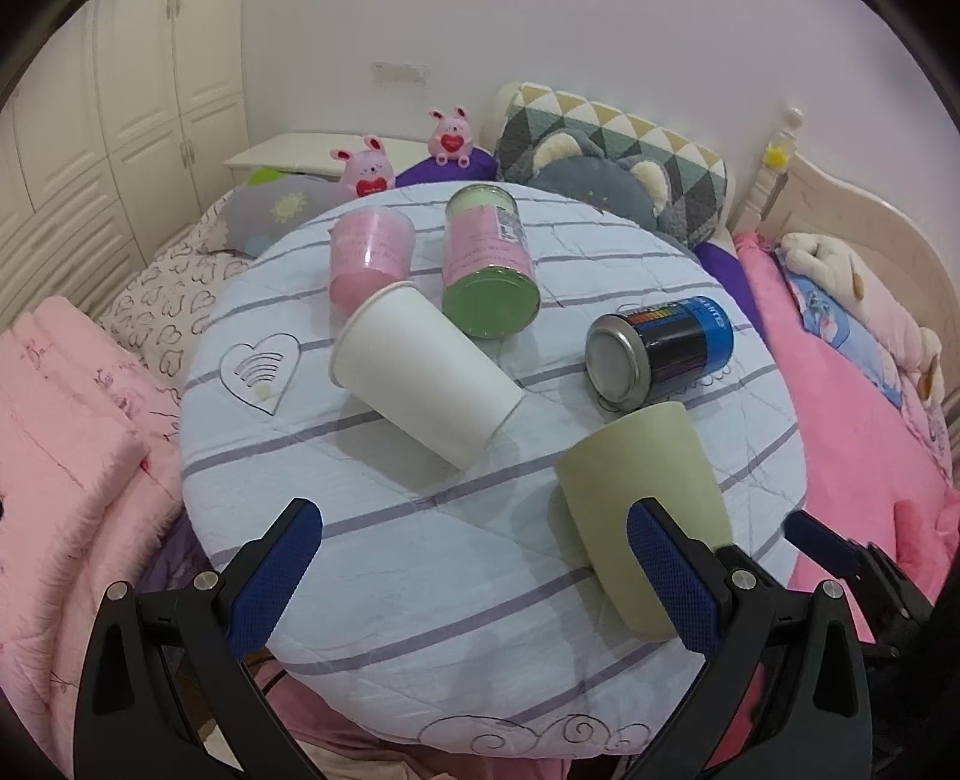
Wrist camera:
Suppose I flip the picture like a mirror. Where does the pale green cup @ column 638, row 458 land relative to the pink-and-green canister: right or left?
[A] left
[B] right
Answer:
A
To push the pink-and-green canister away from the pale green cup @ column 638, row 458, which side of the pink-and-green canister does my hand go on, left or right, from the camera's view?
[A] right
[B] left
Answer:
A
